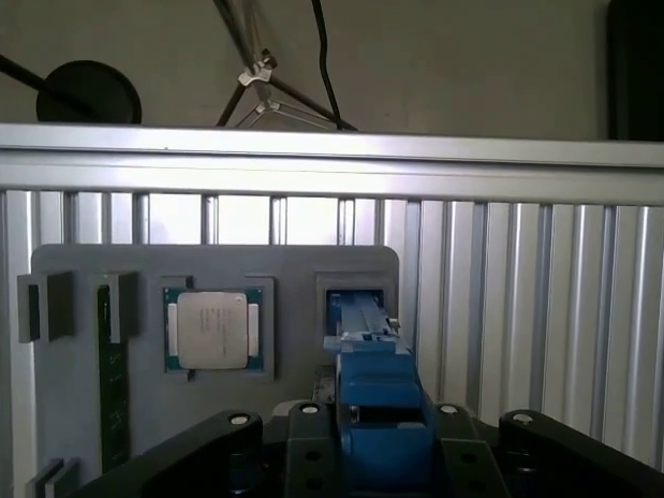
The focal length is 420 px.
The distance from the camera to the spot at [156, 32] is 105.4 cm.
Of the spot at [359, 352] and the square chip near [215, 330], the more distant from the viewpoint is the square chip near [215, 330].
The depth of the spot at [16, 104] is 105.6 cm.
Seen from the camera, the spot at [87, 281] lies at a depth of 23.4 cm.
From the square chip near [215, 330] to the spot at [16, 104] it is 118.1 cm.
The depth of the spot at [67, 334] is 23.1 cm.
